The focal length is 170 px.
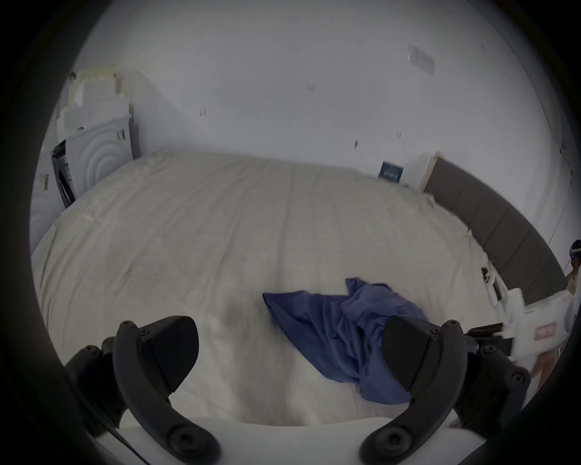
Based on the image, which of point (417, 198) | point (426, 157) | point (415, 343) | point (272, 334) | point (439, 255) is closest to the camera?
point (415, 343)

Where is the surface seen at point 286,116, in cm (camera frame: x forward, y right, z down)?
(84.9, -2.7, -67.9)

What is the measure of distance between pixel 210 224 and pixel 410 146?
1.253 m

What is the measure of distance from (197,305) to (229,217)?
239 millimetres

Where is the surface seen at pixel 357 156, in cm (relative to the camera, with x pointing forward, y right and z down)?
(97.6, 42.4, -48.6)

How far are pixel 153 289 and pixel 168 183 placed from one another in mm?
459

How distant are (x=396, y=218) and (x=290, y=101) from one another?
83.5 cm

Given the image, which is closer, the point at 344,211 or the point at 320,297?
the point at 320,297

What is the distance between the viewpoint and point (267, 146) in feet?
3.163

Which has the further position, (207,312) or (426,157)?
(426,157)

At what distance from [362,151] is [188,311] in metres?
1.148

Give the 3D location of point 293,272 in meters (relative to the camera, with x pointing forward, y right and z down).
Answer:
(0.317, 0.005, 0.074)

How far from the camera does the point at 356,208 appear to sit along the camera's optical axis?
0.565 meters

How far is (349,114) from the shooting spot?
81.9cm

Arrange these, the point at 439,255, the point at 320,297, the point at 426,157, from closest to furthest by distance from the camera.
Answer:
the point at 320,297 → the point at 439,255 → the point at 426,157

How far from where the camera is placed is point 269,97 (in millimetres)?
780

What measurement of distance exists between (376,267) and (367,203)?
1.096 feet

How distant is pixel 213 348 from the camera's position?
0.615ft

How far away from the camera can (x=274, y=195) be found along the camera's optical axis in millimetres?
541

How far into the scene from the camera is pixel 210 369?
0.163 metres

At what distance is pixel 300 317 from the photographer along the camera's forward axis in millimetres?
241

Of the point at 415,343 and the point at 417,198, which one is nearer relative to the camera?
the point at 415,343

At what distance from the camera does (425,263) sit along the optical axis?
15.39 inches
